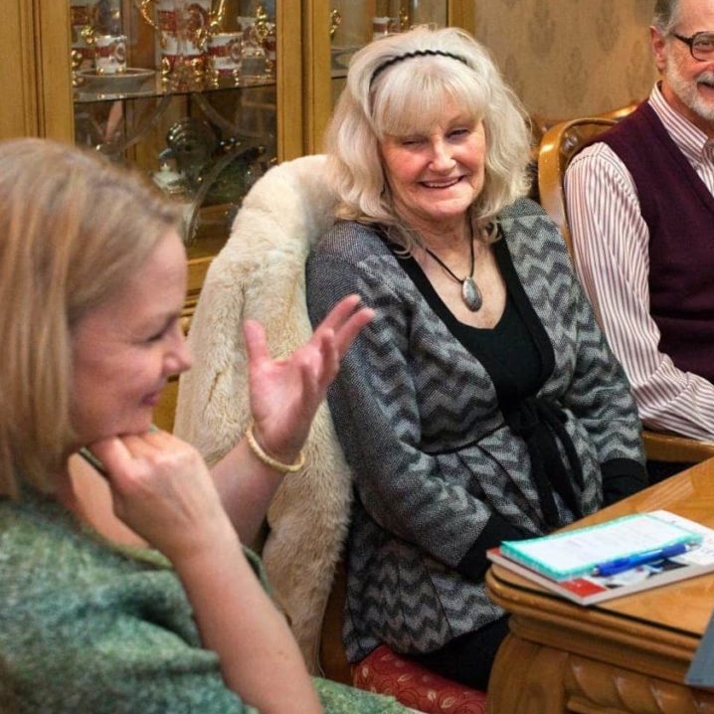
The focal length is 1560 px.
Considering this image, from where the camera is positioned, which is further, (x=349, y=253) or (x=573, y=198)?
(x=573, y=198)

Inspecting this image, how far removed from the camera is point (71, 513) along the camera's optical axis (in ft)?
3.90

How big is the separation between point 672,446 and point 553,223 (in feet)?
1.32

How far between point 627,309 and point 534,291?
333 millimetres

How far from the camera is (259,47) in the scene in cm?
322

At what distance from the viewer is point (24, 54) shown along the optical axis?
2694 millimetres

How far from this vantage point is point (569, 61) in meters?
4.58

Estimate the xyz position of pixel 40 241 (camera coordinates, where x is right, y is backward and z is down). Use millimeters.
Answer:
(-233, -1143, -85)

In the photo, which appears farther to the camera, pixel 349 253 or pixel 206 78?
pixel 206 78

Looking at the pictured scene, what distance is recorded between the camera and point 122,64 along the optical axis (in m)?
2.98

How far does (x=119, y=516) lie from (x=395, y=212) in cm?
102

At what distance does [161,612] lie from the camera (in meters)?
1.17

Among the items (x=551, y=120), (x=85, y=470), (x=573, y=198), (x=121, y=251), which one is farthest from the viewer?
(x=551, y=120)

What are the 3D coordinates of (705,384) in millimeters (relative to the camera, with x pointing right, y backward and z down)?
(562, -2519, 44)

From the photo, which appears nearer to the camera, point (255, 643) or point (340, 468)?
point (255, 643)

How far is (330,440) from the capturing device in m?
2.06

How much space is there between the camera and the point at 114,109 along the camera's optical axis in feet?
9.71

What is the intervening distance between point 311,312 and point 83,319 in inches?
37.3

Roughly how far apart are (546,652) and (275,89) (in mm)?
1925

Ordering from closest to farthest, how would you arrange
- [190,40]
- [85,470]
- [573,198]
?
[85,470], [573,198], [190,40]

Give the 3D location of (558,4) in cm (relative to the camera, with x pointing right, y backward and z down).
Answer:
(58, -448, -101)

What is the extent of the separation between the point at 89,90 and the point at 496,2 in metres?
1.70

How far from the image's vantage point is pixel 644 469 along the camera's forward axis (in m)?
2.27
